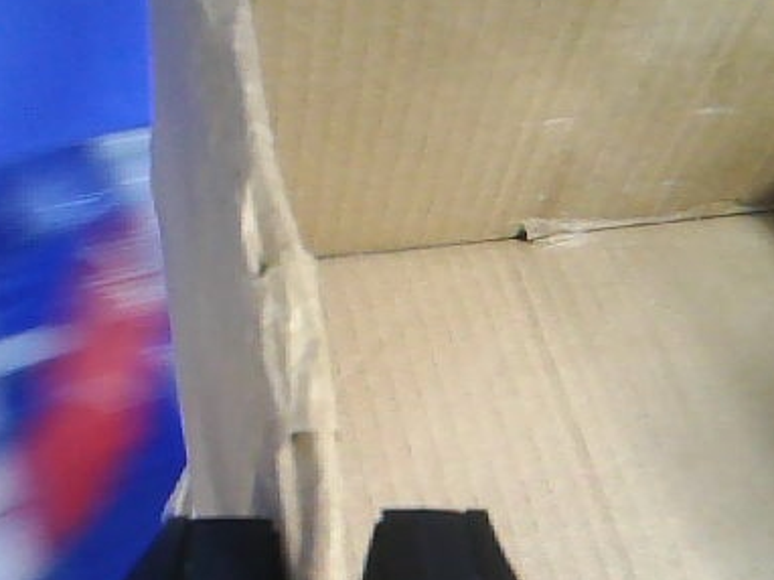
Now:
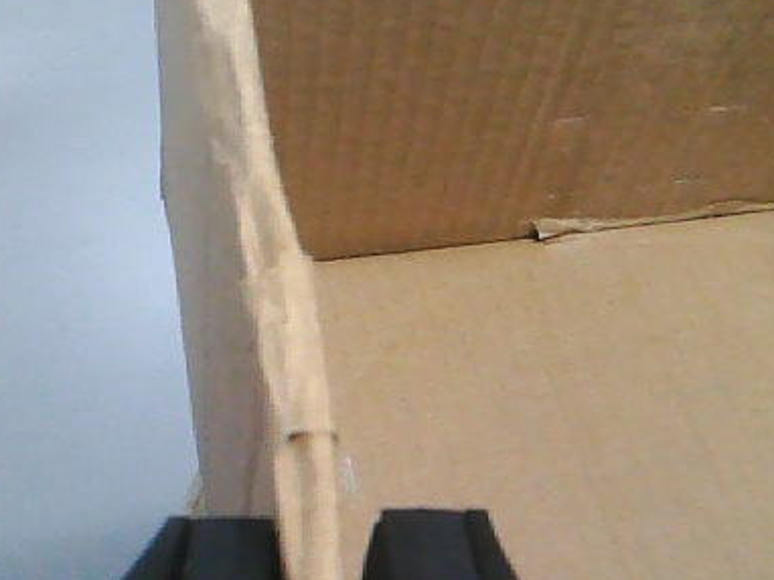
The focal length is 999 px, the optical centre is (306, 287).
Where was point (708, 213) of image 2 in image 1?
[694, 216]
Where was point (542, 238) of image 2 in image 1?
[530, 238]
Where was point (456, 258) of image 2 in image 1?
[447, 257]
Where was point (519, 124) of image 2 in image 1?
[512, 124]
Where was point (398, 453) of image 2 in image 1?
[390, 452]
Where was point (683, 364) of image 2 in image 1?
[672, 363]
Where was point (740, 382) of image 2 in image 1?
[728, 382]
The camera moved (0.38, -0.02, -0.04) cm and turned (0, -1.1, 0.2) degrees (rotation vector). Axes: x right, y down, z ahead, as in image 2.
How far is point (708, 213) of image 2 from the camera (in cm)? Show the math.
In image 1: (694, 216)
Lens distortion: small
Corrected for the turn = (694, 216) rotated by (0, 1.1, -0.2) degrees = (716, 214)
Disparity in x = 716 - 708 = 8 px, too small to triangulate
Estimated depth ≈ 37.9 cm
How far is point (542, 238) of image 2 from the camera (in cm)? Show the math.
In image 1: (530, 238)
Lens distortion: small
Corrected for the turn = (530, 238) rotated by (0, 1.1, -0.2) degrees = (550, 237)
Disparity in x = 550 - 542 = 8 px, too small to triangulate
Estimated depth ≈ 36.6 cm
